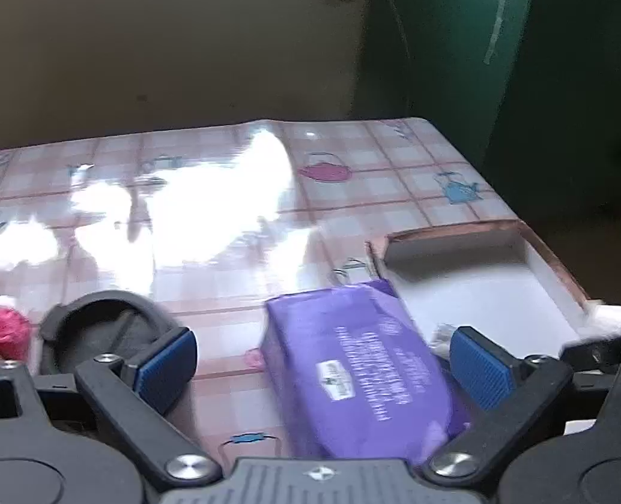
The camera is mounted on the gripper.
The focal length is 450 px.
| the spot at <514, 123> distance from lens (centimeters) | 73.6 |
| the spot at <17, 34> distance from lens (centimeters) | 76.2 |
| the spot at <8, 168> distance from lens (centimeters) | 46.0 |
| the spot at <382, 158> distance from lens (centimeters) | 54.3 |
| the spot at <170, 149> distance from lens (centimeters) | 51.6 |
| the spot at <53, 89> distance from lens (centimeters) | 88.7 |
